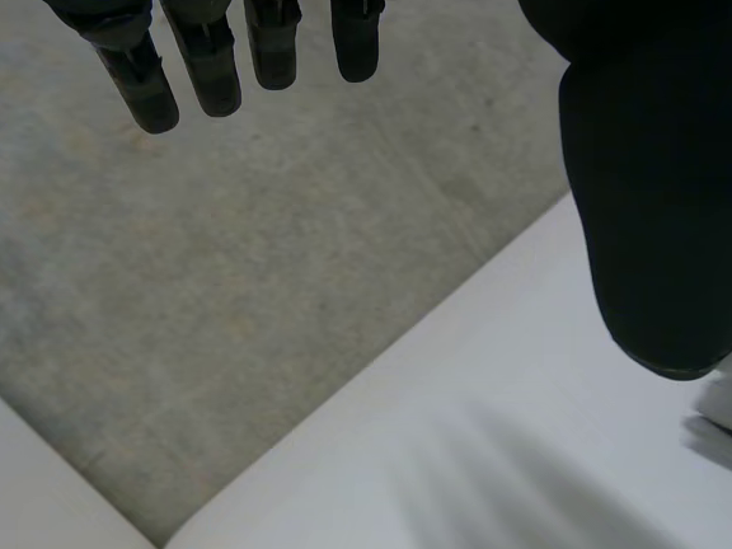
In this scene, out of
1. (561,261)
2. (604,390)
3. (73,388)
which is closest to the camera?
(604,390)

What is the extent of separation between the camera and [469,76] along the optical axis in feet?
2.156

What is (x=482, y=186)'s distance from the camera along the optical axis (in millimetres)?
672

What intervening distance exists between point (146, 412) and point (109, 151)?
32.3cm

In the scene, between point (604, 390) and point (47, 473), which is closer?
point (604, 390)

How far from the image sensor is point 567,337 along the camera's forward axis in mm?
406

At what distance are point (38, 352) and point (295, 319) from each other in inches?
12.18

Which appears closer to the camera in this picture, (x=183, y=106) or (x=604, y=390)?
(x=604, y=390)

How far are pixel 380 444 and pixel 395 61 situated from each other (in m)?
0.468

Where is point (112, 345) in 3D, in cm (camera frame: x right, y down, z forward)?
(-31.2, 8.7, 61.7)

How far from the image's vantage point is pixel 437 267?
67.1 cm

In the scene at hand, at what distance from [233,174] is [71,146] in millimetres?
188

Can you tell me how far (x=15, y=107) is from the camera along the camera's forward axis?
1.896 ft

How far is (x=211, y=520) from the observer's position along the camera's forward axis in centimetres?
58.9

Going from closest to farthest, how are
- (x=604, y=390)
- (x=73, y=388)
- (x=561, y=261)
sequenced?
(x=604, y=390), (x=561, y=261), (x=73, y=388)

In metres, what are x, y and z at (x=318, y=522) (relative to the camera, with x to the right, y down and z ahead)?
(-0.041, 0.217, 0.435)

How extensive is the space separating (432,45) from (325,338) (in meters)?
0.409

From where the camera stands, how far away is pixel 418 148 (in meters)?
0.654

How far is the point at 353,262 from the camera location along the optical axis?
65.3cm

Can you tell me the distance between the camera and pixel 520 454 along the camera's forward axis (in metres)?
0.333

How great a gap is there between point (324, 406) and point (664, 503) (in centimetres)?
46.3

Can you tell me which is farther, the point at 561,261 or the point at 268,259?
the point at 268,259

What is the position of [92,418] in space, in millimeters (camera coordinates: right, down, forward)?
(-339, 179, 621)
